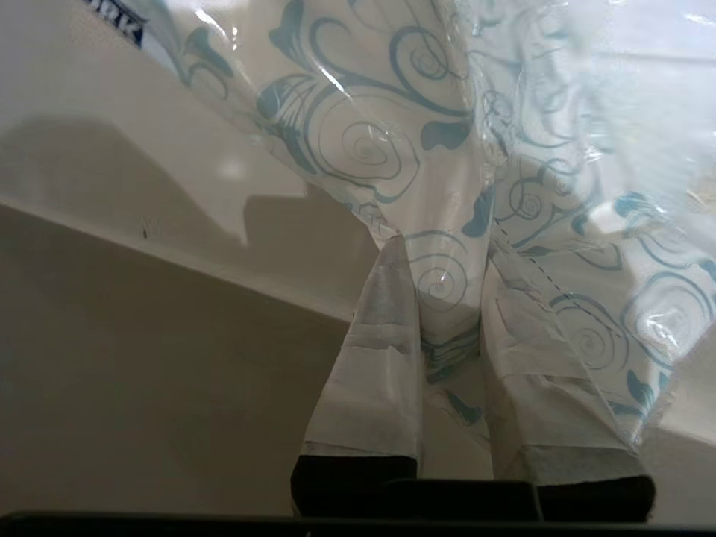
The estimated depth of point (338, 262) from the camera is 22.6 centimetres.
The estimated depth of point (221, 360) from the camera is 20.1 centimetres.
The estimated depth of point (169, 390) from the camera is 18.3 centimetres.
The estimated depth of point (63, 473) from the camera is 15.0 centimetres.
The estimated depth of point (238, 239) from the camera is 23.8 centimetres.
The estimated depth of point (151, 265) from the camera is 24.8 centimetres.
